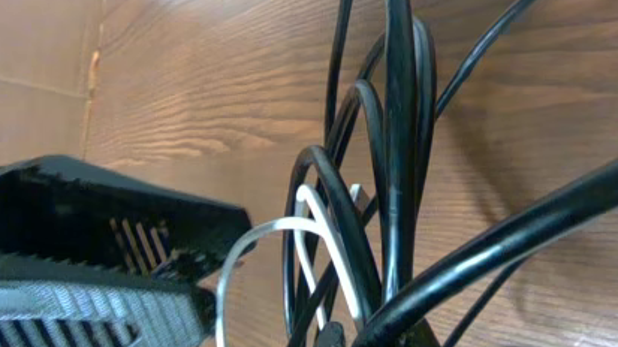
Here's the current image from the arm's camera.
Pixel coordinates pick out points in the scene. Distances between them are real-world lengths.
- How far does the spot at pixel (175,160) sit from the spot at pixel (3,334)?
- 476 mm
- Find how much deeper the spot at pixel (139,8) is than the spot at pixel (175,160) in this image.
- 176 mm
- Which sits in front relative to the camera, the spot at pixel (3,334) or the spot at pixel (153,271)?
- the spot at pixel (3,334)
